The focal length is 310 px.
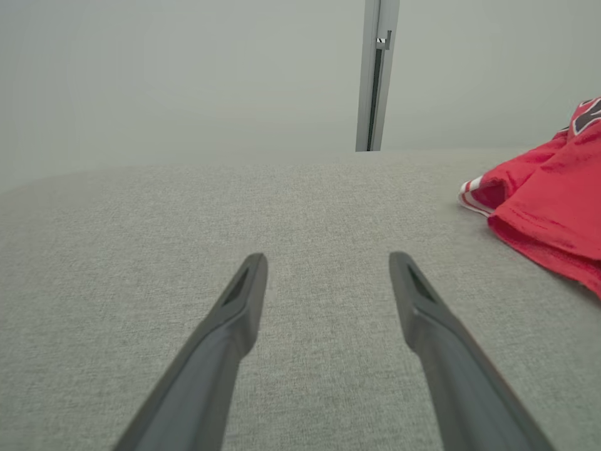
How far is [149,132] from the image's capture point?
73.4cm

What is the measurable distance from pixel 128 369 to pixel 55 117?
29.93 inches

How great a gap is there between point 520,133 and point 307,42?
0.568 m

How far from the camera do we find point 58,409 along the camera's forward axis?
15.9cm

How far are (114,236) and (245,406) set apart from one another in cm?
19.8

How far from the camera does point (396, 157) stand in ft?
1.357

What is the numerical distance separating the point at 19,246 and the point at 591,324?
17.60 inches

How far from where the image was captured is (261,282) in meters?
0.096

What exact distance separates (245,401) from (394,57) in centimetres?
69.8

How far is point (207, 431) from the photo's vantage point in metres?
0.061

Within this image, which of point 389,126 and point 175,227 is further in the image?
point 389,126

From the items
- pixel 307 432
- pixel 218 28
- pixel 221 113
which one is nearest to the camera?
pixel 307 432

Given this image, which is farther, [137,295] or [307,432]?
[137,295]

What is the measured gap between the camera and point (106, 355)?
0.181 metres

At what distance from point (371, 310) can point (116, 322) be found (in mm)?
160

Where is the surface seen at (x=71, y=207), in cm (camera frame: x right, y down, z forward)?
(-23.6, -1.9, 33.8)

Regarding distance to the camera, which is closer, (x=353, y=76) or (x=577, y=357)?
(x=577, y=357)

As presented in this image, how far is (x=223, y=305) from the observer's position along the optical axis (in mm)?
82

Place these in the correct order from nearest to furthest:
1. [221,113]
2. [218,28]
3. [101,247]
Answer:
[101,247] → [218,28] → [221,113]

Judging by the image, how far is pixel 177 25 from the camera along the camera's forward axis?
2.035 ft

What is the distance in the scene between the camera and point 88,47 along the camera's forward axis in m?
0.638

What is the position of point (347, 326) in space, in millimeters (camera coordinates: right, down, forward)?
(29, 62, 181)

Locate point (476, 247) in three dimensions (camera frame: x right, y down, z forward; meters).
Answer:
(0.142, 0.018, 0.230)
